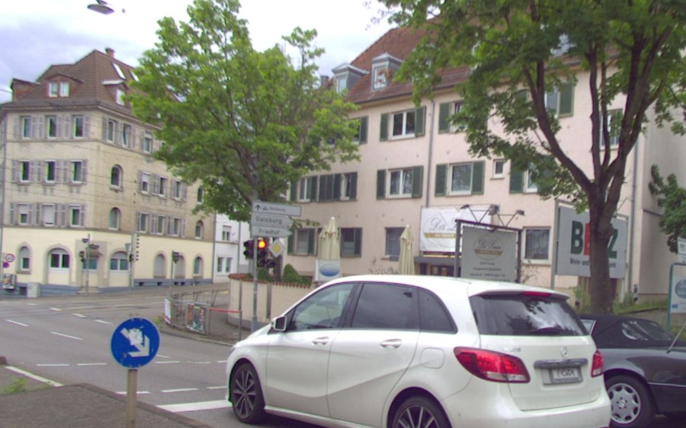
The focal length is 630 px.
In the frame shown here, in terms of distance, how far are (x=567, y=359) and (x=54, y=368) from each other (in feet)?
39.9

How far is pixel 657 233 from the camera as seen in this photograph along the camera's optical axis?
23.1 metres

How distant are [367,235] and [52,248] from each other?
26826mm

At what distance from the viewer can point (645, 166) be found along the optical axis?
22565 millimetres

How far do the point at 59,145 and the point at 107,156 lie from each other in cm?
337

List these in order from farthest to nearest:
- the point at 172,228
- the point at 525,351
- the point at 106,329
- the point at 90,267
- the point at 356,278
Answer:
the point at 172,228
the point at 90,267
the point at 356,278
the point at 106,329
the point at 525,351

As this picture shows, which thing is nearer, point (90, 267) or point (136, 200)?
point (90, 267)

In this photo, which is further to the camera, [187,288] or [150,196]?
[187,288]

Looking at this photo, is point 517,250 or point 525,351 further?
point 517,250

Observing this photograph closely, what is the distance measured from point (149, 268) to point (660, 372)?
163 ft

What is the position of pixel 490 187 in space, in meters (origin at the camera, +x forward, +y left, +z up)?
(27.41, -6.53, 1.15)

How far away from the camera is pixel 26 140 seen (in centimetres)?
5045

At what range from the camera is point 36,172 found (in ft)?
162

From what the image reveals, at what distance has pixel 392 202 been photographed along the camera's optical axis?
32.0 m

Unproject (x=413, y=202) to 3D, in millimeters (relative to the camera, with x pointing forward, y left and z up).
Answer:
(30631, -3477, 526)

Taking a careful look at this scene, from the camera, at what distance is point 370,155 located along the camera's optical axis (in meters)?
33.3

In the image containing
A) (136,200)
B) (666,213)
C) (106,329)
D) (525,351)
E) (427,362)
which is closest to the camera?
(525,351)

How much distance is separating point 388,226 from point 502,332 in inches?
1081

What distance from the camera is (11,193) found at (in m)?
50.0

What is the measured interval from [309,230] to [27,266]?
27.7m

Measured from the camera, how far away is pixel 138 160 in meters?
51.5

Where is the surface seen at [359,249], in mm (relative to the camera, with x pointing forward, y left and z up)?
(33225, -925, -1834)

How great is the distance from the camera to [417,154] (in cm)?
3084
